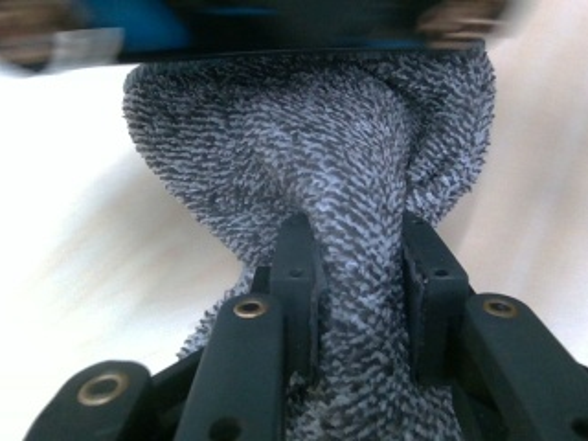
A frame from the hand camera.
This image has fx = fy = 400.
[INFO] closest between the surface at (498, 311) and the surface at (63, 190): the surface at (498, 311)
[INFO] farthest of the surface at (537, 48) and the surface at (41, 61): the surface at (537, 48)
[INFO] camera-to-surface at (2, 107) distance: 17.5 cm
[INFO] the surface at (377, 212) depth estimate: 8.7 cm
